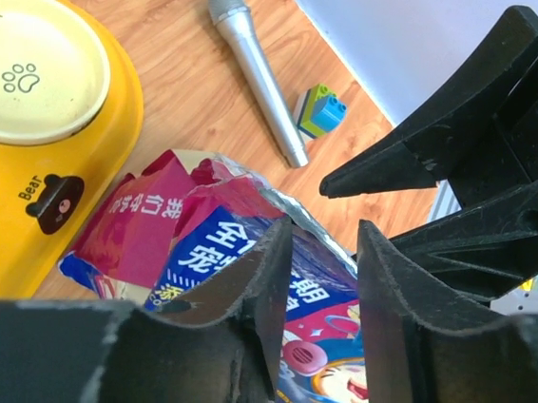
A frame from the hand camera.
Is the silver microphone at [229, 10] to your left, gripper-wise?
(1) Yes (2) No
=> 1
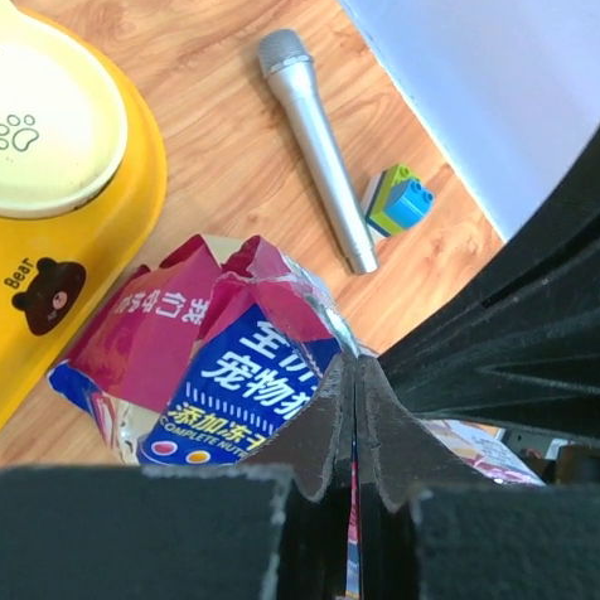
Is the silver microphone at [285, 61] to your left, gripper-wise?
(1) Yes (2) No
=> 1
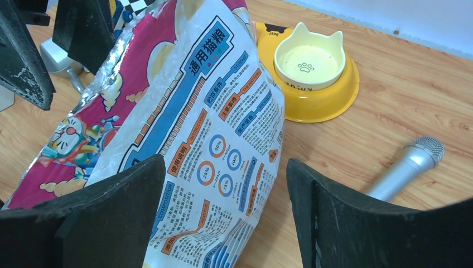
Is the silver microphone to your left, gripper-wise?
(1) No (2) Yes
=> 1
